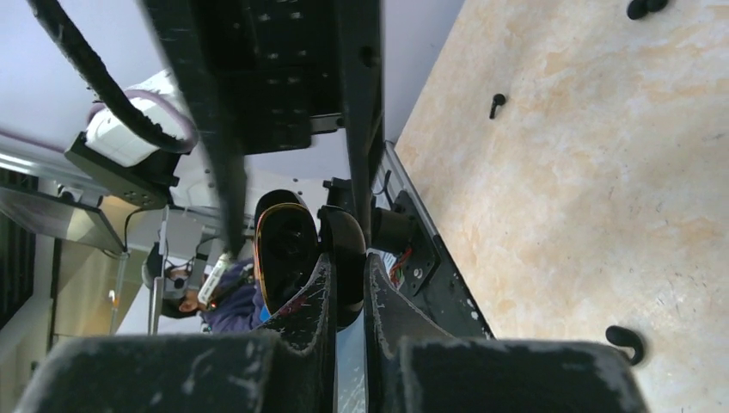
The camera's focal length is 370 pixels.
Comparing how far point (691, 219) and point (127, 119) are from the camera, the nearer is point (127, 119).
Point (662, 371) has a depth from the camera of 22.3 cm.
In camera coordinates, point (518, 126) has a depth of 41.5 cm.
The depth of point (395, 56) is 72.6 cm.
